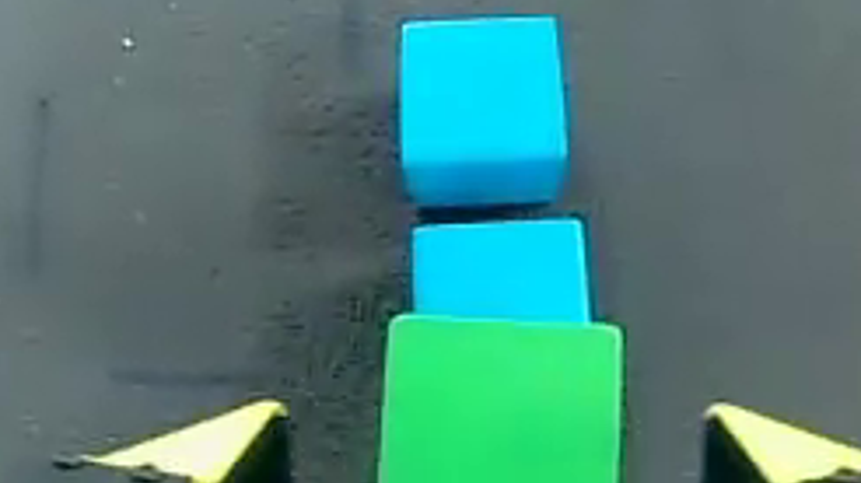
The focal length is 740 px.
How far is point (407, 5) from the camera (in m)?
0.18
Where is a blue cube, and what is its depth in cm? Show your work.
Position in the image: (477, 82)
Edges: (400, 113), (565, 113)
Size in the image = 565 - 400 = 165 px
Actual size ≈ 3.0 cm
Depth = focal length * actual size / size in the image = 740 * 3.0 / 165 = 13.5 cm
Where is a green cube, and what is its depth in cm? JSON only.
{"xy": [502, 414], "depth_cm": 8.4}
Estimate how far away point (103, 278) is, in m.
0.15
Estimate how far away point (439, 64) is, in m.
0.14
